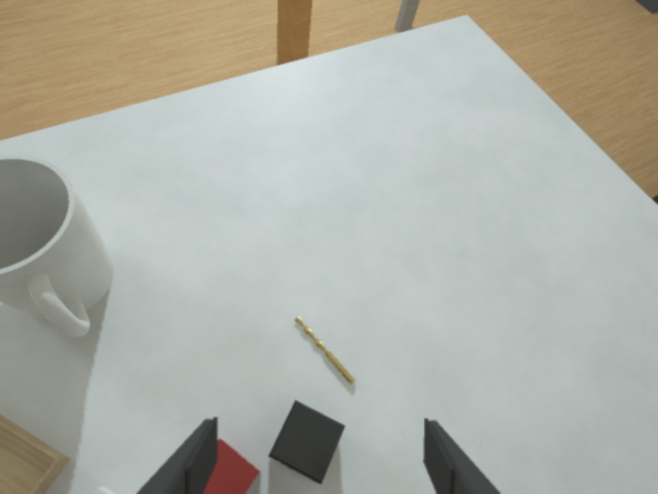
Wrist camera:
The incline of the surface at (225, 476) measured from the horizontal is 0 deg.
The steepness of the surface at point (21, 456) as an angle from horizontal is 0 deg.
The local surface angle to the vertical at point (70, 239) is 2 deg.
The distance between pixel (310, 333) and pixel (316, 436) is 7.5 cm.
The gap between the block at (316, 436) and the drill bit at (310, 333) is 2.9 cm.
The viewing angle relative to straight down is 29 deg.
